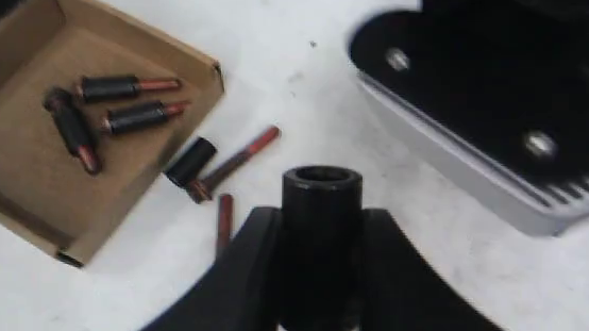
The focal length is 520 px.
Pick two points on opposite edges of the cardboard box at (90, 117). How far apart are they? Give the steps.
Real size ≈ 15.8 cm
Edges: (31, 242), (137, 20)
Apparent size = √((137 − 31)² + (242 − 20)²) = 246 px
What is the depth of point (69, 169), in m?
0.363
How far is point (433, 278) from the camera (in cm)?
8.6
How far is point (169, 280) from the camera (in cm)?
32.9
